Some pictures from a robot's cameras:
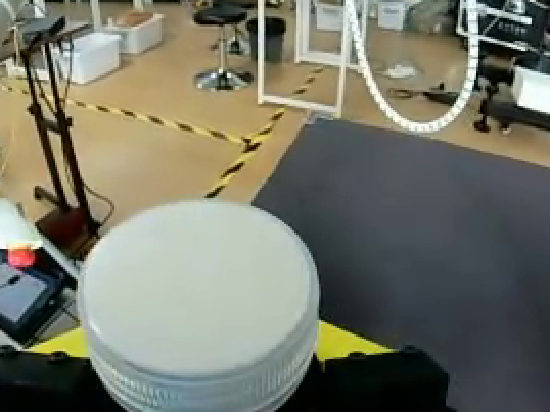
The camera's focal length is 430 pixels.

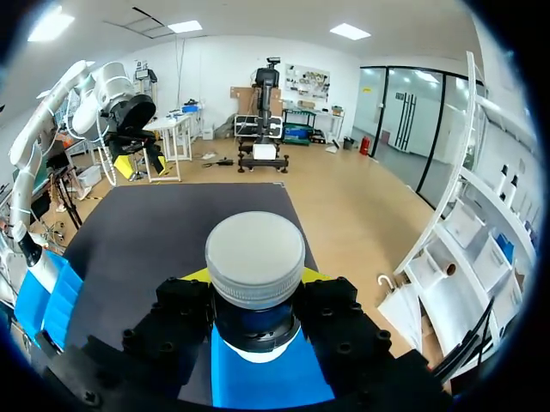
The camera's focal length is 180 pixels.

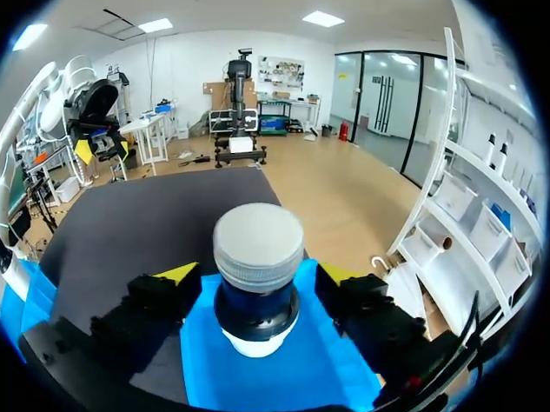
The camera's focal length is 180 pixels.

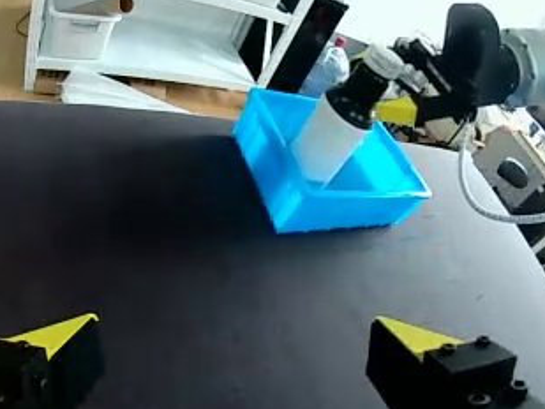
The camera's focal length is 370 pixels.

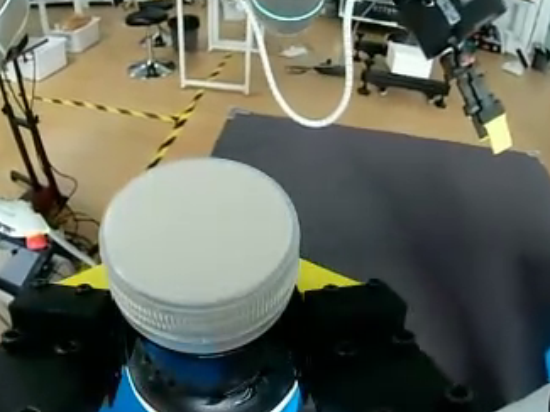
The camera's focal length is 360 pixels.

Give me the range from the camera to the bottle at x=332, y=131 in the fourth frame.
0.38 m

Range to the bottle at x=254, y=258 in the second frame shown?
0.06 m

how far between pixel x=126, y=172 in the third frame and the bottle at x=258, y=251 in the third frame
2.95 m

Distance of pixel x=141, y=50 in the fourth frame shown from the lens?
1.54 m

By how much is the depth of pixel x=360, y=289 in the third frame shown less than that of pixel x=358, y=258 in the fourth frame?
0.37 m

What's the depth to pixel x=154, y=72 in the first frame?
2.55 m

